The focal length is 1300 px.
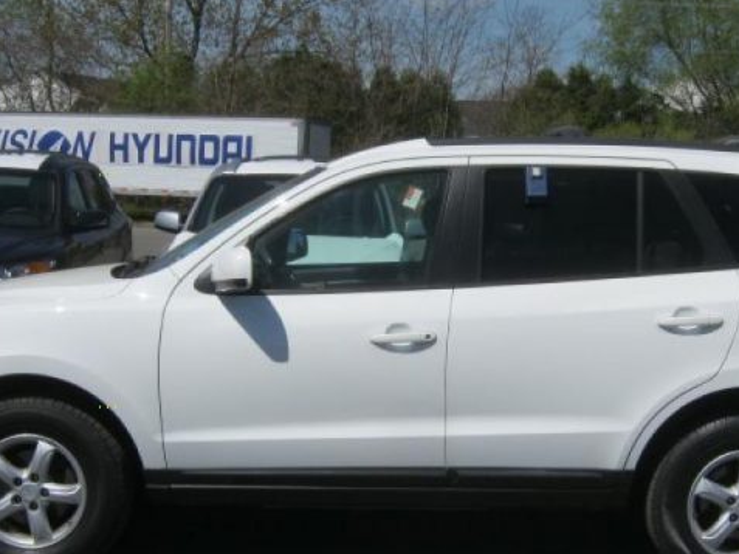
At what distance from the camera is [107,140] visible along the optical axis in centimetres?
3449

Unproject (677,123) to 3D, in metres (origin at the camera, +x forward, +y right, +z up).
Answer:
(44.32, 10.53, 5.27)

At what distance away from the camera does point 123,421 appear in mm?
5393

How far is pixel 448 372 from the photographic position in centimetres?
531

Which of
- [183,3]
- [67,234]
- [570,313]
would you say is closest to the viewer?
[570,313]

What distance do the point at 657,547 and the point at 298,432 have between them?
5.18ft

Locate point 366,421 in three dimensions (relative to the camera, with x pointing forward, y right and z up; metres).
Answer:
(5.34, -0.01, -0.60)

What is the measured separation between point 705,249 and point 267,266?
6.09ft

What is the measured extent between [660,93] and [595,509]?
41.9 m

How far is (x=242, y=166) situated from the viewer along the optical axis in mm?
11154

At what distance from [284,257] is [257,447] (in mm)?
811

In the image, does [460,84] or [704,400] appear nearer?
[704,400]

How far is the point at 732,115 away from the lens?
45081 mm

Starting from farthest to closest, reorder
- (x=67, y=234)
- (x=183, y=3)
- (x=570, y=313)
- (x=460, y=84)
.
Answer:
(x=183, y=3), (x=460, y=84), (x=67, y=234), (x=570, y=313)

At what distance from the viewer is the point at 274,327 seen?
535 cm

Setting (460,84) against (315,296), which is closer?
(315,296)

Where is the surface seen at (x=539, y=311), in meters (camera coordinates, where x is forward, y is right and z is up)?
(5.34, 0.70, -0.14)

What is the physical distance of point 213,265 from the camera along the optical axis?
17.7ft

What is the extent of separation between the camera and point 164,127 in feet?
112

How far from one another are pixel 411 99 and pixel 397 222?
1108 inches

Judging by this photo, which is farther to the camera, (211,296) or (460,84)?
(460,84)

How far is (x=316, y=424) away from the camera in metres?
5.35

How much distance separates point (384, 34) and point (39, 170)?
24.4 m
